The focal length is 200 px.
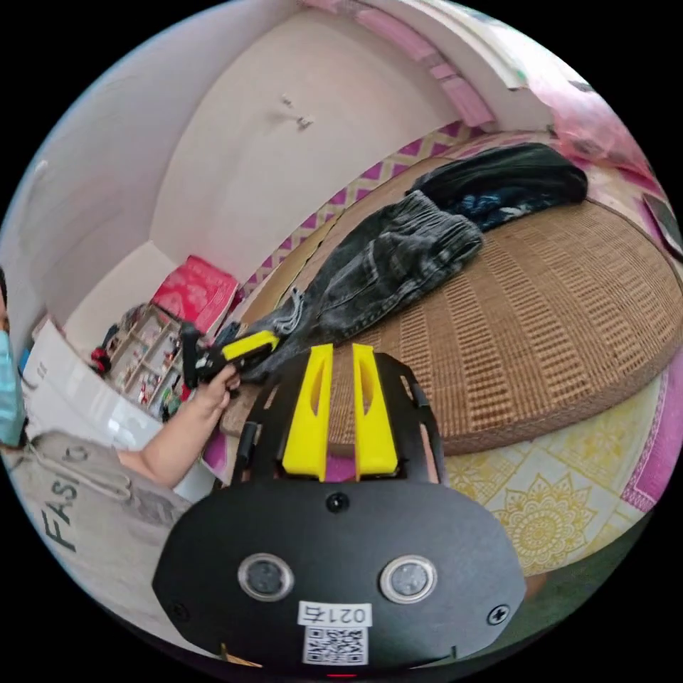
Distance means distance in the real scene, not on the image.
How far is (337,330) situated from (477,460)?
1.144 feet

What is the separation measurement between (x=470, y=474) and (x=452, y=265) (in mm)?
336

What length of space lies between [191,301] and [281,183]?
2.459 meters

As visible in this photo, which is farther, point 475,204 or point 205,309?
point 205,309

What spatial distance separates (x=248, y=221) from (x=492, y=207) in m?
3.183

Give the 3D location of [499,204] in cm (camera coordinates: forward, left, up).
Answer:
(32.5, -37.4, 34.5)

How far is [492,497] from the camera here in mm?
146

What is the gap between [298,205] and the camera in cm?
223.9

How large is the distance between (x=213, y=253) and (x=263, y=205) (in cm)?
145.0

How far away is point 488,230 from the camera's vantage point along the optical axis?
0.369 meters

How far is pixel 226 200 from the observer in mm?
2205

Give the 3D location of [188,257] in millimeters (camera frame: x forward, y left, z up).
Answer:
(2963, 2949, 1730)

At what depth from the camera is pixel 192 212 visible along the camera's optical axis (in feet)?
7.632

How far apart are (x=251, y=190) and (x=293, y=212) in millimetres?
706

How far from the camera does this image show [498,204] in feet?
1.070

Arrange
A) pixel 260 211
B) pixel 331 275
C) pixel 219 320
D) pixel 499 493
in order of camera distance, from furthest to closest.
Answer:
pixel 219 320 > pixel 260 211 > pixel 331 275 > pixel 499 493

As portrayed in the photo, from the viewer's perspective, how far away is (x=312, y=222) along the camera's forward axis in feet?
7.920

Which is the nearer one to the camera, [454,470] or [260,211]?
[454,470]

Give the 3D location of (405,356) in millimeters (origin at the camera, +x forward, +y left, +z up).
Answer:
(321, -101, -14)

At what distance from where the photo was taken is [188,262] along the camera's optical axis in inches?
115.50

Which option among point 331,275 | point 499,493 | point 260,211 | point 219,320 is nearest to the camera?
point 499,493

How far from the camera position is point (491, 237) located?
350 millimetres
